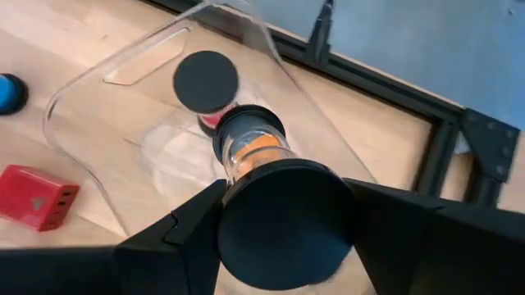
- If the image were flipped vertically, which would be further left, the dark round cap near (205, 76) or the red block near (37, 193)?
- the red block
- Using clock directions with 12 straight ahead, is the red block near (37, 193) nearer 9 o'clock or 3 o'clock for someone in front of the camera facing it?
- 3 o'clock
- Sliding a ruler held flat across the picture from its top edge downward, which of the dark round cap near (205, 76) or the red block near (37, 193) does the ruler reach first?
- the dark round cap
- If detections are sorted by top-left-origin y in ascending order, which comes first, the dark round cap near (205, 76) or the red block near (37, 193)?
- the dark round cap
